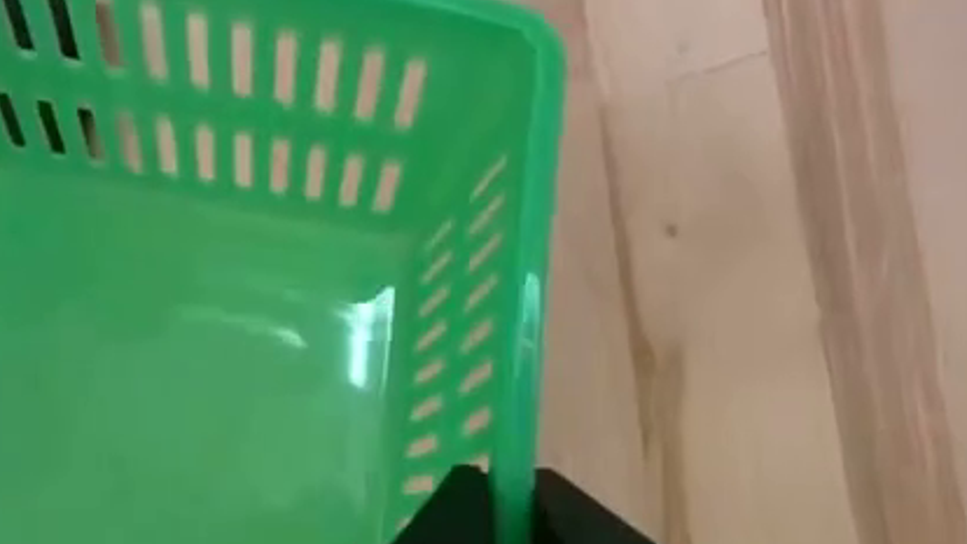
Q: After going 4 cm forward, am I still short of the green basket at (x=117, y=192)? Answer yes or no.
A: Yes
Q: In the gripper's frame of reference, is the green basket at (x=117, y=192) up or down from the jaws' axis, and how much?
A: Up 0.035 m
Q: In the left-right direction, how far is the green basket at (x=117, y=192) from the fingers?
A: Left 0.086 m
